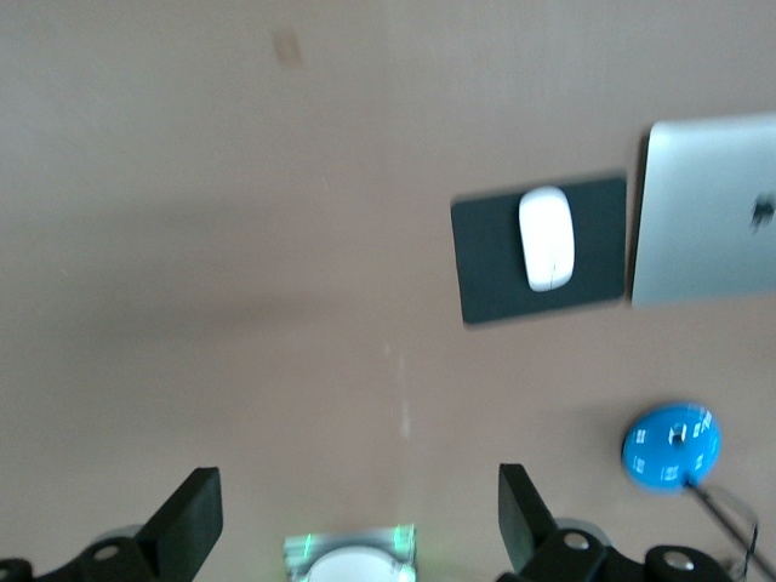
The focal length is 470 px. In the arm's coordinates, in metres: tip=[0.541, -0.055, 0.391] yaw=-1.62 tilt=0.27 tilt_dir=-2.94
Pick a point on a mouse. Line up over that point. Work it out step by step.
Mouse: at (546, 212)
Going straight down, the gripper lands at: (357, 232)
Offset right in the picture: about 0.212 m
Offset up in the picture: about 0.018 m
Picture right, in the arm's axes = (cos(yaw), sin(yaw)) = (cos(-1.62), sin(-1.62)) = (-0.049, -0.999)
Picture up, in the arm's axes = (-sin(yaw), cos(yaw)) = (0.999, -0.049)
Move = offset right * picture right + offset up * picture up = 0.212 * (-0.049, -0.999) + 0.018 * (0.999, -0.049) = (0.008, -0.213) m
Target = tip + move = (0.541, -0.055) + (0.008, -0.213) = (0.549, -0.268) m
Length of the move = sqrt(0.008^2 + (-0.213)^2) = 0.213 m
Already lined up (within 0.02 m)? 0.213 >= 0.02, so no
